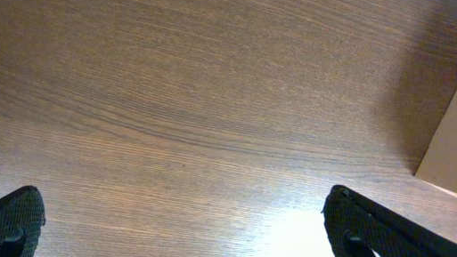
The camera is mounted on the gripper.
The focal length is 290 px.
Question: how far forward must the claw go to be level with the cardboard box near (444,171)
Reply in plain English.
Answer: It's 20.9 cm.

Question: What lateral offset separates the cardboard box near (444,171) from the gripper's fingertips? Reply in plain English.
Answer: From here, 32.0 cm to the right.

